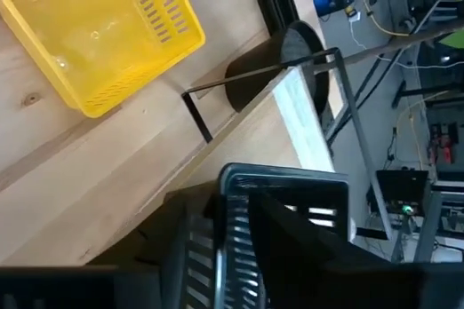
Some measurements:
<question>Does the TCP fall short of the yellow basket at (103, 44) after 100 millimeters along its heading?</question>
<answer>yes</answer>
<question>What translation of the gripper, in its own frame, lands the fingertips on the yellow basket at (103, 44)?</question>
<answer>left: 101 millimeters; up: 61 millimeters; forward: 204 millimeters</answer>
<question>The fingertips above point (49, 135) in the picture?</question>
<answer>no</answer>
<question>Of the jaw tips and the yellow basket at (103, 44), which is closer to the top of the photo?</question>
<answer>the yellow basket at (103, 44)</answer>
